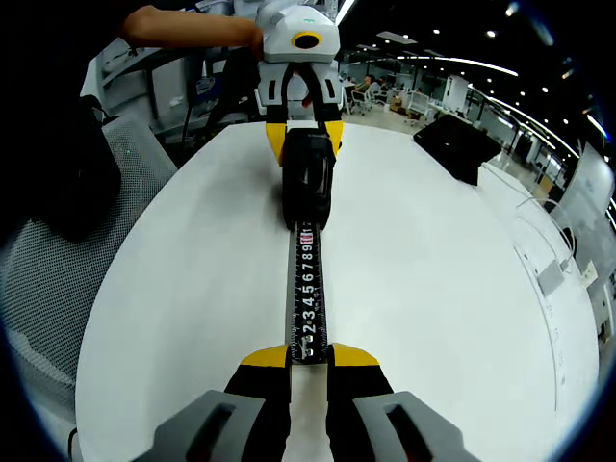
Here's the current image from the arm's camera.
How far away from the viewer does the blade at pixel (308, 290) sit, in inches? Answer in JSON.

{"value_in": 5.6}

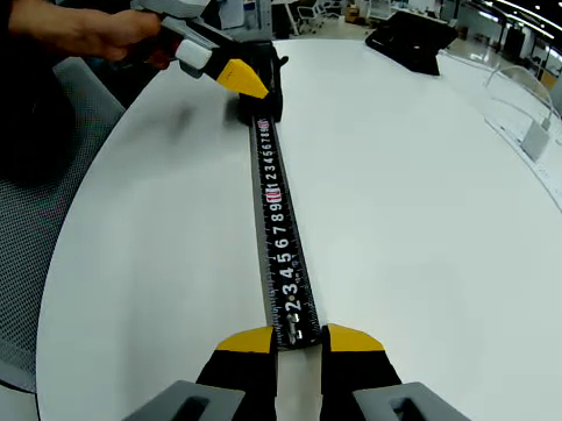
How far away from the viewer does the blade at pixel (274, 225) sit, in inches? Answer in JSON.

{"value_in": 6.1}

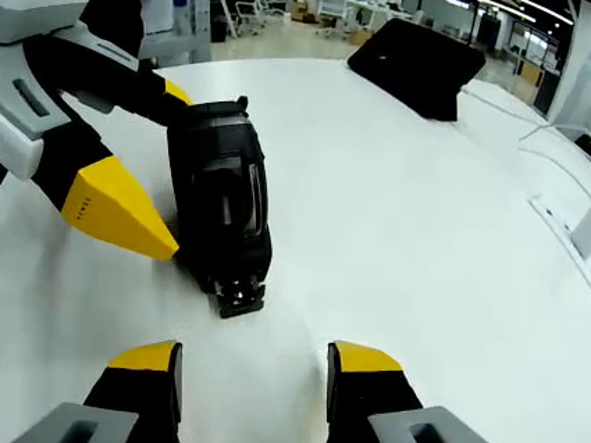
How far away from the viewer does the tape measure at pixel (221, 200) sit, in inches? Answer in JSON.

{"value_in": 5.0}

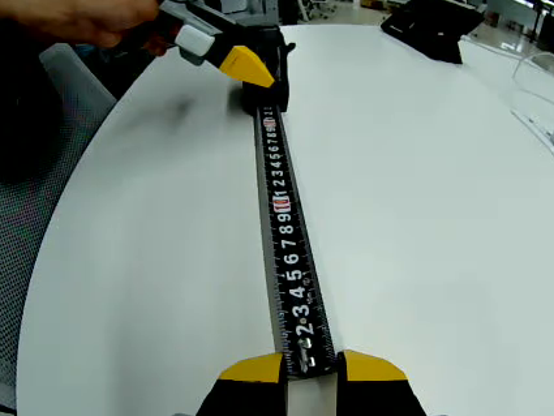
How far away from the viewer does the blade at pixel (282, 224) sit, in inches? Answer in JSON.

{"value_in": 6.4}

